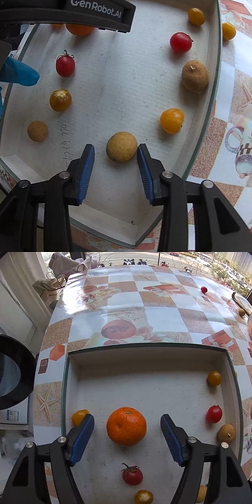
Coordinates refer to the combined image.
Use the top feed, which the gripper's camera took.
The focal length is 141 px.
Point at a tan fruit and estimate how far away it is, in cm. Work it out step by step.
Position in the image: (121, 146)
Edges: (117, 162), (125, 131)
Apparent size = sqrt((125 - 117)^2 + (162 - 131)^2) = 32 px
True size ≈ 2.8 cm
Depth = focal length * true size / apparent size = 141 * 2.8 / 32 = 12.3 cm
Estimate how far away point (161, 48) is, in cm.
12.7
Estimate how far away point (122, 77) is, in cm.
13.5
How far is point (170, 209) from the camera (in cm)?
4.9
